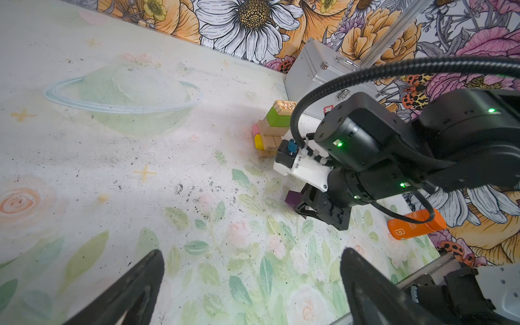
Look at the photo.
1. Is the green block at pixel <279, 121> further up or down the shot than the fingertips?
Up.
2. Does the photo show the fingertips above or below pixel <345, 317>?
Above.
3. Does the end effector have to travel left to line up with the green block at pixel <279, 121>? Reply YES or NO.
NO.
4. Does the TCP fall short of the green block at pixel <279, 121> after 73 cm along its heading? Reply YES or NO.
NO.
